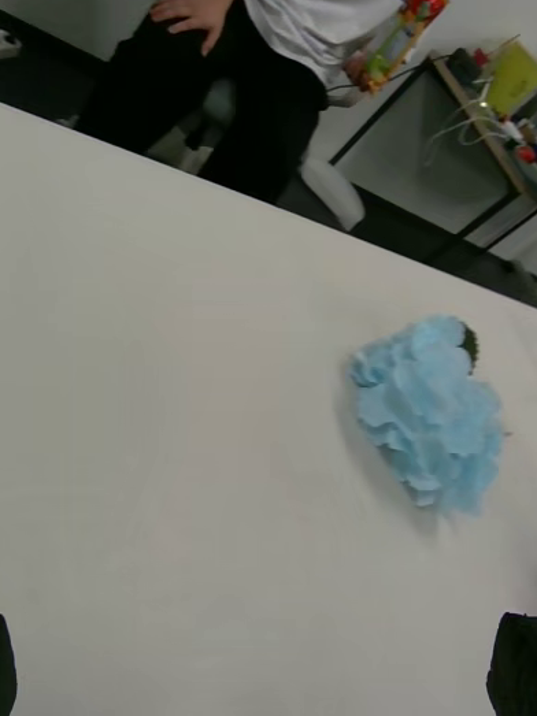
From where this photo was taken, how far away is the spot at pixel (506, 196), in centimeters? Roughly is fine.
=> 193
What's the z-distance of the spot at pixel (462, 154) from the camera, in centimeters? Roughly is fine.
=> 271
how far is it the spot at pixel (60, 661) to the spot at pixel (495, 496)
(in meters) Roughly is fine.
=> 0.44
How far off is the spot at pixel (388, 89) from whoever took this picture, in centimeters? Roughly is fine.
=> 230
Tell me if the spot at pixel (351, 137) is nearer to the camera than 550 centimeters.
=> Yes
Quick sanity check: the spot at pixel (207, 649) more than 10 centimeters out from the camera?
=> Yes
